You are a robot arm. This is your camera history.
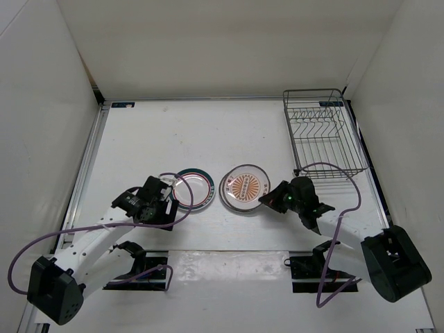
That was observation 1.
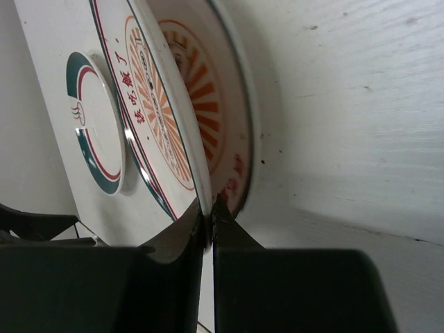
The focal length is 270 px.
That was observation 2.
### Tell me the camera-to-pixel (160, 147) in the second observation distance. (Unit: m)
0.207 m

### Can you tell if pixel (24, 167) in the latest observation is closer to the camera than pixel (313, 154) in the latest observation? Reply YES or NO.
NO

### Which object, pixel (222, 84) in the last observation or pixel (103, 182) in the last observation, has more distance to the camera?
pixel (103, 182) in the last observation

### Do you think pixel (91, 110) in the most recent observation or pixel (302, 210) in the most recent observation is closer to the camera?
pixel (302, 210) in the most recent observation

